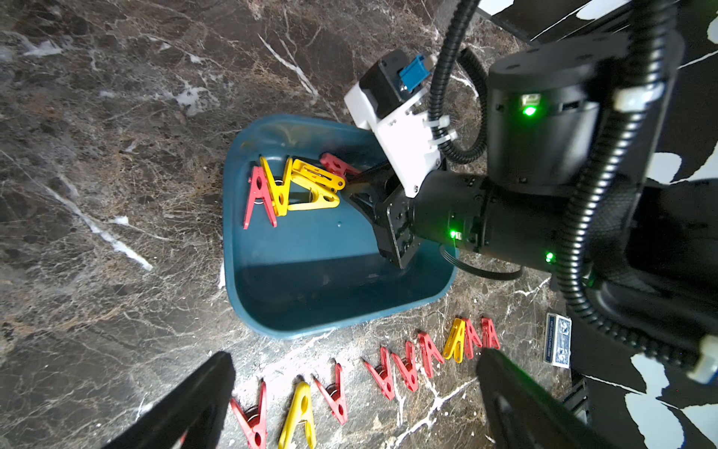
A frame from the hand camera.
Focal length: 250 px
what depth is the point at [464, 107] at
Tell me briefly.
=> 43 cm.
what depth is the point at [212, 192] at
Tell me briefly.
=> 23 cm.
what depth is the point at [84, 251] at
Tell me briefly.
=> 19 cm.
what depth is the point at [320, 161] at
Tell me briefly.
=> 27 cm.
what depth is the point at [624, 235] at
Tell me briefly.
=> 12 cm.
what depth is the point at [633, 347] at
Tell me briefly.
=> 12 cm.
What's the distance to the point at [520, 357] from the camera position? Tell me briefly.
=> It's 46 cm away.
